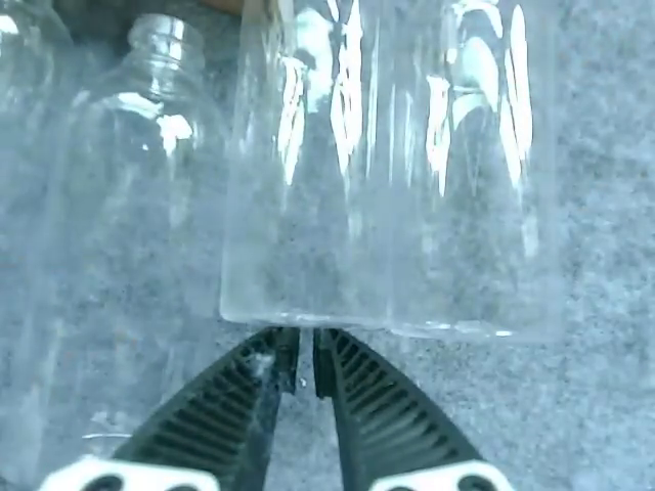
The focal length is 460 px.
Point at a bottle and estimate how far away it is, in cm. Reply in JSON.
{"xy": [128, 268], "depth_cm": 13.3}
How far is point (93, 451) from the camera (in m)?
0.13
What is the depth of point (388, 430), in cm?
8.7
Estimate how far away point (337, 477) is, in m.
0.13
